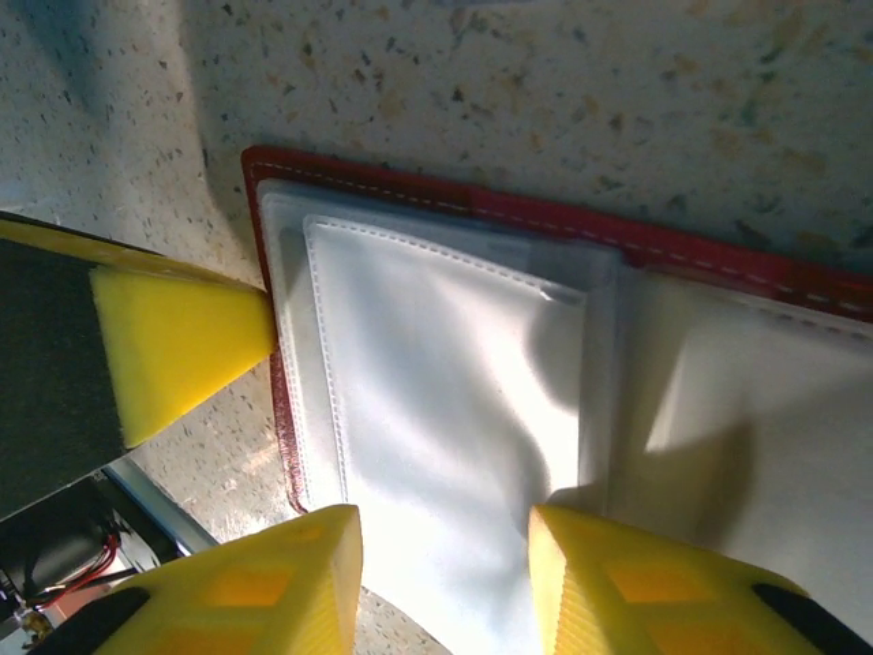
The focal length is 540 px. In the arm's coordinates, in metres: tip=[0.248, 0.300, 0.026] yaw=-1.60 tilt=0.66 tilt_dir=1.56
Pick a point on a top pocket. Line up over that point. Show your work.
Top pocket: pixel (437, 369)
Where the gripper would land: (485, 492)
Offset right in the image ≈ -0.011 m
Offset up in the image ≈ 0.023 m
Image right, in the arm's axes = (cos(yaw), sin(yaw)) = (cos(-1.60), sin(-1.60)) = (-0.029, -1.000)
Image up, in the arm's axes = (-sin(yaw), cos(yaw)) = (1.000, -0.029)
Move = offset right × image right + offset up × image up = -0.011 × (-0.029, -1.000) + 0.023 × (1.000, -0.029) = (0.023, 0.010) m
Goal = tip + move = (0.248, 0.300) + (0.023, 0.010) = (0.271, 0.310) m
Length of the move = √(0.023² + 0.010²) = 0.025 m
Lined up before the move (within 0.02 m)? 0.025 ≥ 0.02, so no
